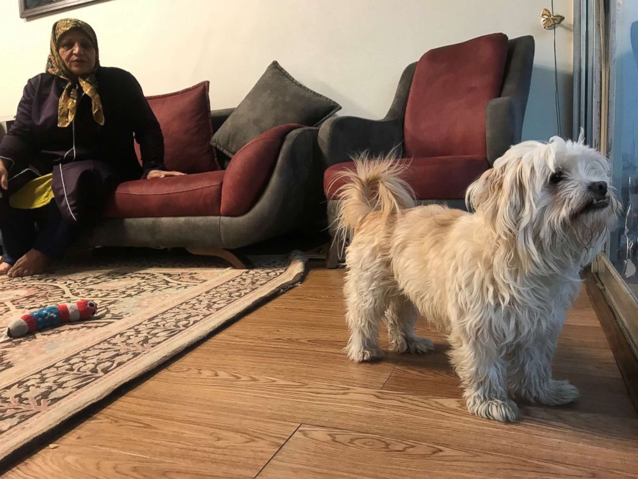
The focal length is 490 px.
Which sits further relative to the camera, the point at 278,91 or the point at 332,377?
the point at 278,91

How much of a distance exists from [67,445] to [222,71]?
319 cm

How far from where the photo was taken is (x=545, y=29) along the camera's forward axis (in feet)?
9.18

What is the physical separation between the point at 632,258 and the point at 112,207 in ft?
7.96

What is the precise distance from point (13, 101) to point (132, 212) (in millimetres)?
2876

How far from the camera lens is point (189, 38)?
379 cm

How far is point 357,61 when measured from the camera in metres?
3.28

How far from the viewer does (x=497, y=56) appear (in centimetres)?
266

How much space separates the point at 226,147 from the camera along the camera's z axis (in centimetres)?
322

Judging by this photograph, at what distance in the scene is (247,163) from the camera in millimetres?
2404

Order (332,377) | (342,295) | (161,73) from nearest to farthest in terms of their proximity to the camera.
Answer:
(332,377) → (342,295) → (161,73)

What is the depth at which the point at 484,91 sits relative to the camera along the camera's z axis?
264 centimetres

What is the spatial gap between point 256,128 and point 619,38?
201 cm

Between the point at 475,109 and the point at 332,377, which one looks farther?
the point at 475,109

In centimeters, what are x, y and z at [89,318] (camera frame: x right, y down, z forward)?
(-86, 29, 183)

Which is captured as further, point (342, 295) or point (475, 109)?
point (475, 109)

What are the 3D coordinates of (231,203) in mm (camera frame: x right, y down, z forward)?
(-436, -177, 2439)

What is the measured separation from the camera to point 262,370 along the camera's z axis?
4.47 feet

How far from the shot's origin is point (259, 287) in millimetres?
2146

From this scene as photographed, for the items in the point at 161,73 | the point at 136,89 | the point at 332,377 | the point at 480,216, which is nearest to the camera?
the point at 480,216

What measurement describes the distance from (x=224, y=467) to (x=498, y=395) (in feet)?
1.95

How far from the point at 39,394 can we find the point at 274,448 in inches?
25.7

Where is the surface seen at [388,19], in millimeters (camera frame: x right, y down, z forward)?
(444, -1411, 3152)
